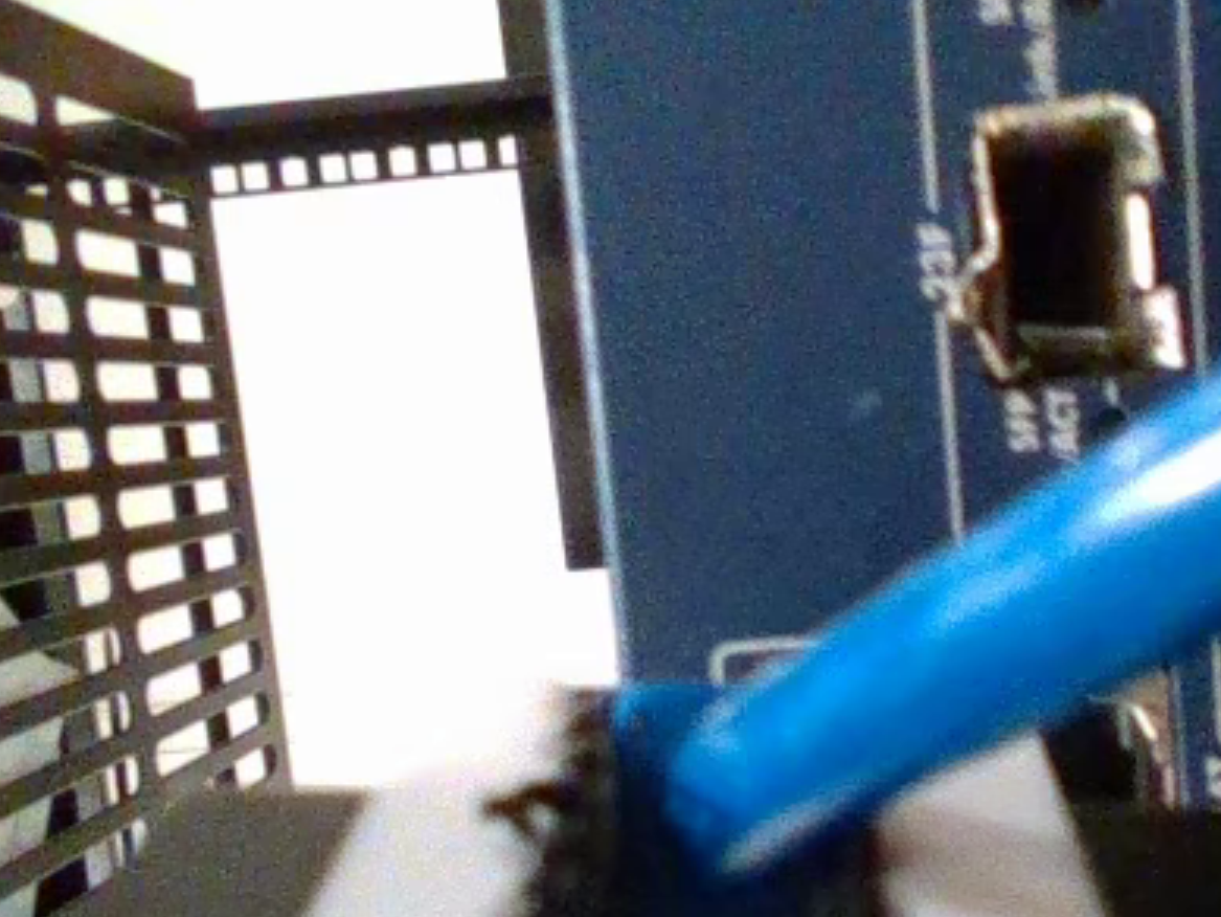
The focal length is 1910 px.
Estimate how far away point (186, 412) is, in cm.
47.8
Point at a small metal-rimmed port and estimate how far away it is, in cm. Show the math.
Pixel: (1056, 290)
Edge pixels: (1043, 103), (1074, 371)
Size in pixels = sqrt((1074 - 1043)^2 + (371 - 103)^2) = 270 px
Real size: about 1.6 cm
Distance from the camera = focal length * real size / size in pixels = 1910 * 1.6 / 270 = 11.3 cm
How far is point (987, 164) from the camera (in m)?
0.11
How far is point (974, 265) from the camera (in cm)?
11.6
